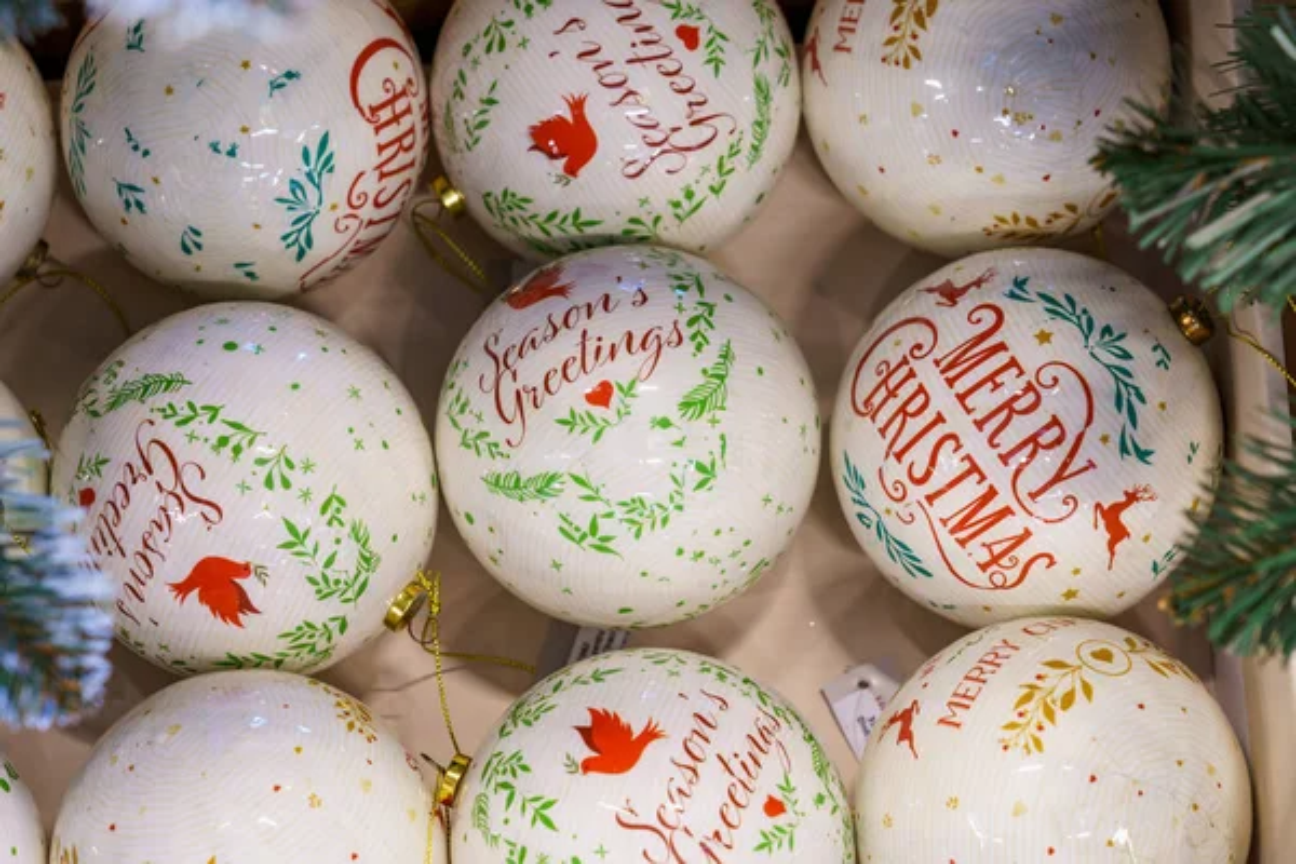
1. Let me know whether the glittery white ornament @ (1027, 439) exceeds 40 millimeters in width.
Yes
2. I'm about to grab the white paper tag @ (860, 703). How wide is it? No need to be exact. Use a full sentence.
A grasp on the white paper tag @ (860, 703) requires a jaw opening of about 18 millimeters.
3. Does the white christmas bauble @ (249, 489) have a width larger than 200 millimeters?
No
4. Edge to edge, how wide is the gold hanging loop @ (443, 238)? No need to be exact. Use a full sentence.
Width-wise, the gold hanging loop @ (443, 238) comes in at 13 millimeters.
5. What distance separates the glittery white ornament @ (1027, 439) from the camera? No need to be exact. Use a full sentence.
The camera is separated from the glittery white ornament @ (1027, 439) by 452 millimeters.
